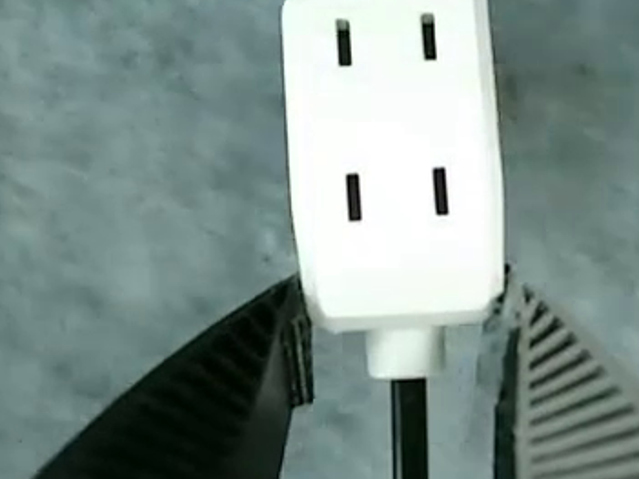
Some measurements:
As seen in the photo, which lies farther from the camera: pixel (246, 352) or pixel (632, 48)?
Options: pixel (632, 48) | pixel (246, 352)
pixel (632, 48)
Compare the depth of pixel (614, 221) and pixel (365, 468); which is closer to the camera?
Options: pixel (614, 221) | pixel (365, 468)
pixel (614, 221)
Which one is closer to the lens, pixel (111, 102) or pixel (476, 290), in this image?
Options: pixel (111, 102) | pixel (476, 290)
pixel (476, 290)
distance from camera to pixel (44, 250)?
Options: 9.0 cm | 16.8 cm
16.8 cm
Please determine how far apart pixel (246, 352) and pixel (365, 468) are.
Options: 5.2 cm | 26.8 cm | 15.5 cm | 9.0 cm
9.0 cm
